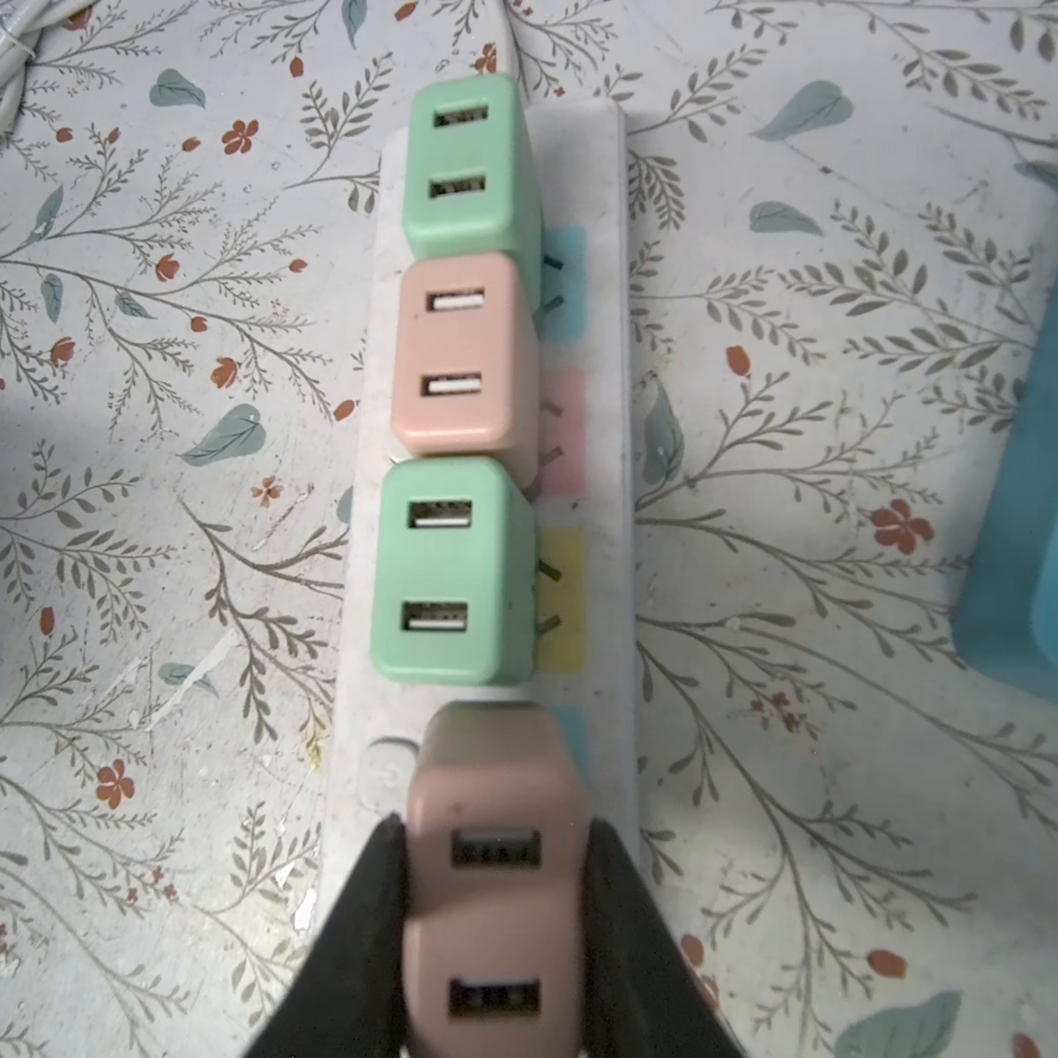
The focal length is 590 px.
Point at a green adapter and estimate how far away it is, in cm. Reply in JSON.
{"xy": [455, 560], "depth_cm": 11.0}
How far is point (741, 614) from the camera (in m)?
0.17
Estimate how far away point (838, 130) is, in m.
0.20
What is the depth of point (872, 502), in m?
0.17
